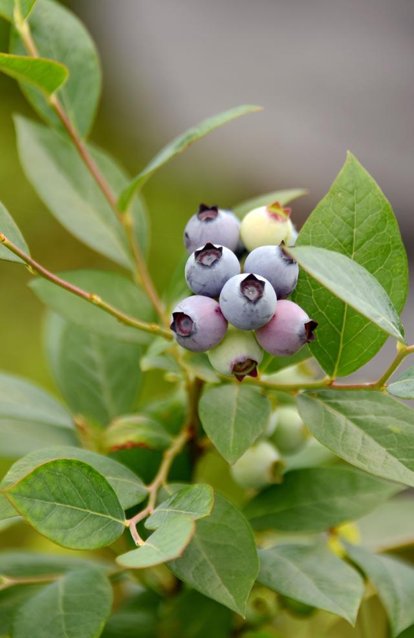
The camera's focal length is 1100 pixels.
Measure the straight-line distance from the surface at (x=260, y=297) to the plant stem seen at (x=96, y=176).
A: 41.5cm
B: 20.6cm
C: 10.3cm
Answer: C: 10.3cm
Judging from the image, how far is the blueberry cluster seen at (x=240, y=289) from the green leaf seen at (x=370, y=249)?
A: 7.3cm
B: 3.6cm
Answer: B: 3.6cm
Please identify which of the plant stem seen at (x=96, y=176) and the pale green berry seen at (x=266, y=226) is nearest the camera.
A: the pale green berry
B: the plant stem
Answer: A: the pale green berry
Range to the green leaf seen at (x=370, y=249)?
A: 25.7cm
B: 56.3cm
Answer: A: 25.7cm
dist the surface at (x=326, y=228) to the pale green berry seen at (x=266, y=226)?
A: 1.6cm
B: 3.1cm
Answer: A: 1.6cm
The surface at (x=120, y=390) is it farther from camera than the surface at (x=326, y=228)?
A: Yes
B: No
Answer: A: Yes
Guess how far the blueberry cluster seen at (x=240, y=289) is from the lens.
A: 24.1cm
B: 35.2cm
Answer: A: 24.1cm
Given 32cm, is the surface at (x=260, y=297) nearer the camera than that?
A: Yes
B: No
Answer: A: Yes
